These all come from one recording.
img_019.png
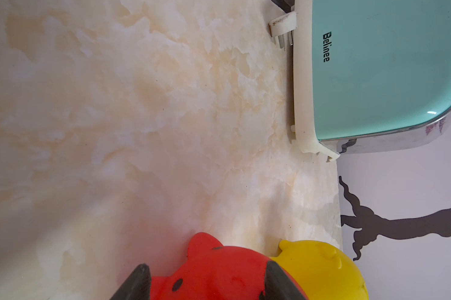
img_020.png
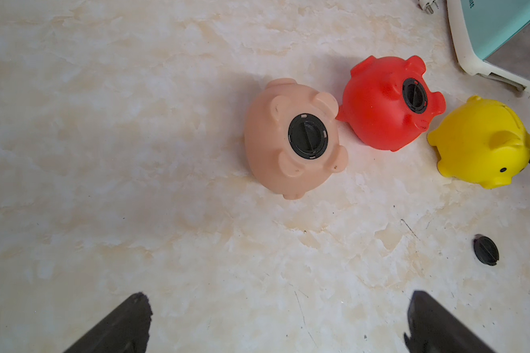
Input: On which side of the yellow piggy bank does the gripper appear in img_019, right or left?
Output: Left.
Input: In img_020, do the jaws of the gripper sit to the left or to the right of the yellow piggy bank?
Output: Left.
